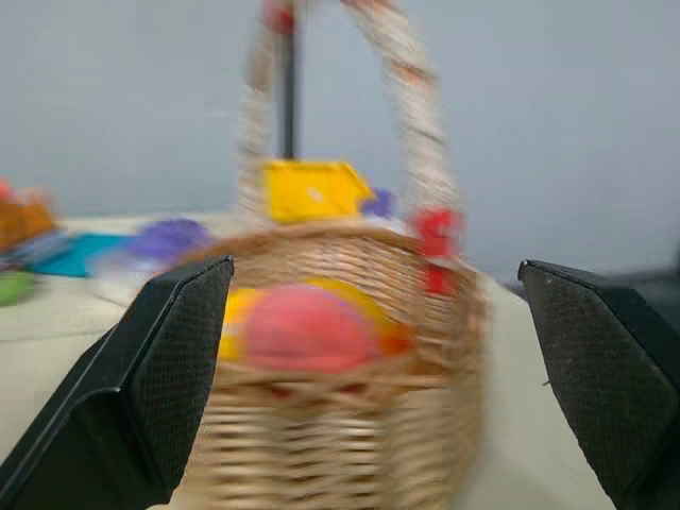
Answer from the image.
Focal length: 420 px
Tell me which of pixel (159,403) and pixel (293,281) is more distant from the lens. Pixel (293,281)
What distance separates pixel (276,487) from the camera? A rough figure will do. 159 millimetres
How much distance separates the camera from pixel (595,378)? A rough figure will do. 72 millimetres
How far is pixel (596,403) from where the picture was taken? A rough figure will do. 71 millimetres
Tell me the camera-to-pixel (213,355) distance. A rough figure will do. 87 millimetres
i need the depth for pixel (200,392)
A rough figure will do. 80 millimetres
